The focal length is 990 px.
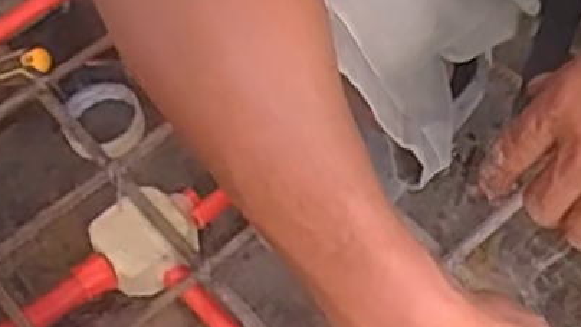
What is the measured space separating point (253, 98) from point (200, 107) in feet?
0.082

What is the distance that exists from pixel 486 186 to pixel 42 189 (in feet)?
2.311

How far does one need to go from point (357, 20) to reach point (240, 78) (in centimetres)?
11.4

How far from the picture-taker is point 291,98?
0.429 metres

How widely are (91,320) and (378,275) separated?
0.602m

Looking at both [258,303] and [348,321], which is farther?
[258,303]

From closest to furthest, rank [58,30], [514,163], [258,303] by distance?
1. [514,163]
2. [258,303]
3. [58,30]

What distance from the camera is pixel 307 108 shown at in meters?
0.429

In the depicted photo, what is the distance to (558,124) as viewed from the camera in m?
0.448

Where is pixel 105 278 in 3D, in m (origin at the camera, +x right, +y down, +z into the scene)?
(-0.178, 0.111, 0.960)

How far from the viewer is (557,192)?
0.464 meters

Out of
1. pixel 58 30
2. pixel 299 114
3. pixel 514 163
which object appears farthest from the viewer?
pixel 58 30

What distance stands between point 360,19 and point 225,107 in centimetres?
12.1

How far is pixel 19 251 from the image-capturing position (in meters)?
1.014

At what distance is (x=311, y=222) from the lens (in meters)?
0.438

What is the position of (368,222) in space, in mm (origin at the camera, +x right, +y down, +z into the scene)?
(35, 26, 434)

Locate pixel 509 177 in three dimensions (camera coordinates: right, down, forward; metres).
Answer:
(0.109, 0.007, 0.490)

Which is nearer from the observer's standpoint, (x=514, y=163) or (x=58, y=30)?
(x=514, y=163)

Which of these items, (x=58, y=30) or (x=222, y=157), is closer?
(x=222, y=157)

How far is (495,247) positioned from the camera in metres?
0.967

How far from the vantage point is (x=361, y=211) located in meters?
0.433

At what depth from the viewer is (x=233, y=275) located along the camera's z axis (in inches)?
38.82

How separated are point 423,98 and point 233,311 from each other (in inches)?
13.13
